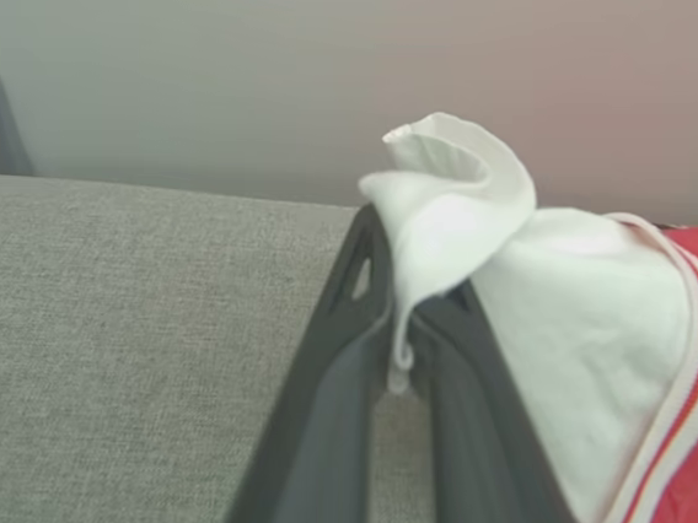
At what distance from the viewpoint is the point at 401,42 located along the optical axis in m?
0.39

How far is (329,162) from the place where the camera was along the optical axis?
1.591 feet

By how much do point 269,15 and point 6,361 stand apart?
0.931 ft

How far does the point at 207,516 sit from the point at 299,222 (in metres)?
0.12

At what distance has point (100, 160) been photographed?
1.662 feet

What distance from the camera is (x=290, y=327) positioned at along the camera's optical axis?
205mm

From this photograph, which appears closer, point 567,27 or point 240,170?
point 567,27

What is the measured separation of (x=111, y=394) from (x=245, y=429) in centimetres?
4.0

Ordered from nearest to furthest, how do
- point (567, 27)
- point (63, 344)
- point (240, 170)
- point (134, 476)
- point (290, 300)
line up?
point (134, 476), point (63, 344), point (290, 300), point (567, 27), point (240, 170)

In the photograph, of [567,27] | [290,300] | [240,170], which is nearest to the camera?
[290,300]

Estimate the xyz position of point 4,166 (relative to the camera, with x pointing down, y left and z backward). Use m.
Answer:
(-0.081, 0.292, -0.511)

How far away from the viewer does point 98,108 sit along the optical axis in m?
0.46

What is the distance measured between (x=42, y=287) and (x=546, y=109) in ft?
1.16

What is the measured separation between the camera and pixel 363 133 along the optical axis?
45.7 centimetres

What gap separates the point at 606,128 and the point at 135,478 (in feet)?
1.31

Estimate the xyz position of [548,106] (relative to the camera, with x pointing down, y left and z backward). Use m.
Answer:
(-0.114, -0.147, -0.425)

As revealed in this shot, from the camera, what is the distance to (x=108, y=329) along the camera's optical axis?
195 mm

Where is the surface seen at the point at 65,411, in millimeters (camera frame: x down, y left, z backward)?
(41, 78, -175)

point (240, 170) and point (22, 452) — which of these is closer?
point (22, 452)

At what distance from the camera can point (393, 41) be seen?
0.39 metres

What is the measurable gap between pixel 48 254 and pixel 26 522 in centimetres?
9.3

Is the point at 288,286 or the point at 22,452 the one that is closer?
the point at 22,452

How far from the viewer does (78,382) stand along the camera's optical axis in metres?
0.18
